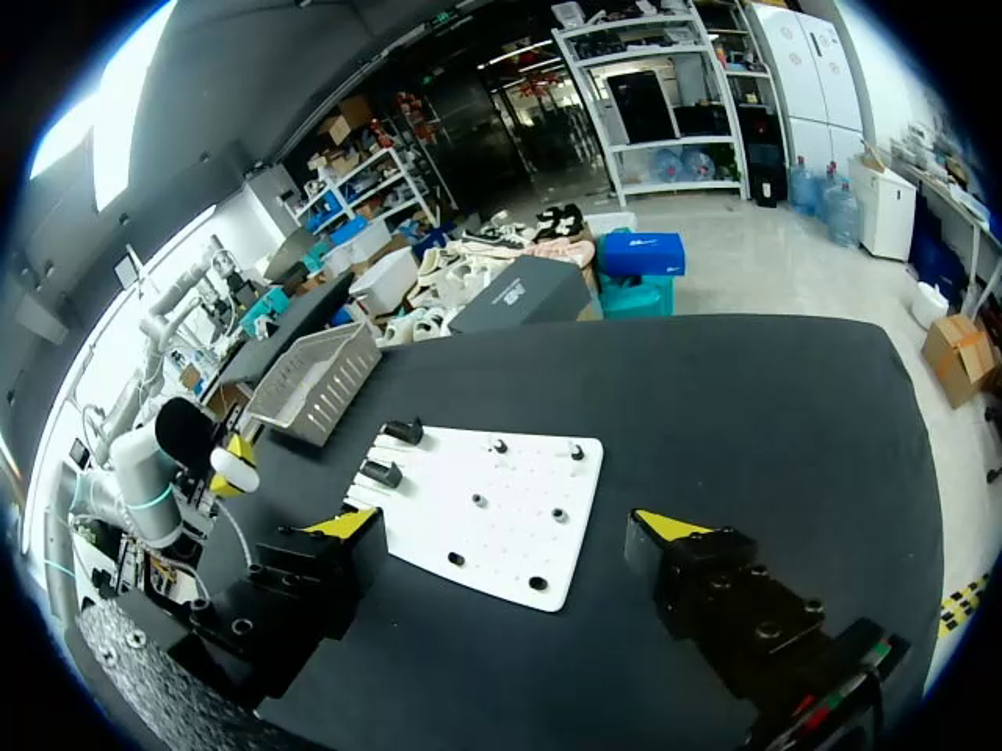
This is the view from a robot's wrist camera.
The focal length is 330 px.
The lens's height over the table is 265 millimeters.
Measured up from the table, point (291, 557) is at 222 millimeters.
